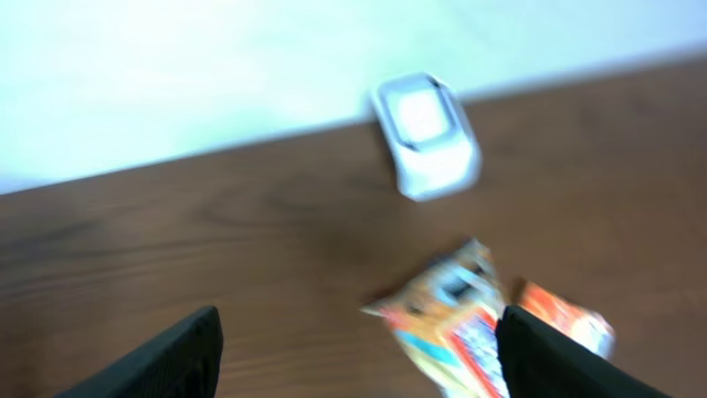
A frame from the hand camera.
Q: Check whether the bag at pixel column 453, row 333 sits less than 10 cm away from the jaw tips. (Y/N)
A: N.
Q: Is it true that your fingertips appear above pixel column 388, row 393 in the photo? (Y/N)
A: Y.
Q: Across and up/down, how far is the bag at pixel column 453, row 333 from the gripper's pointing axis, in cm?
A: Right 8.1 cm, then down 15.7 cm.
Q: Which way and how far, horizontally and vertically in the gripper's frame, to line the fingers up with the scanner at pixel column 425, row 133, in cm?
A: Right 7.9 cm, then down 4.0 cm.
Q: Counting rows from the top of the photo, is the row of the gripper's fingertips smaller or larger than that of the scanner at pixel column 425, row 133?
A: Larger.
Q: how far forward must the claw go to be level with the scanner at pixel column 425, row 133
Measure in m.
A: 0.328 m.
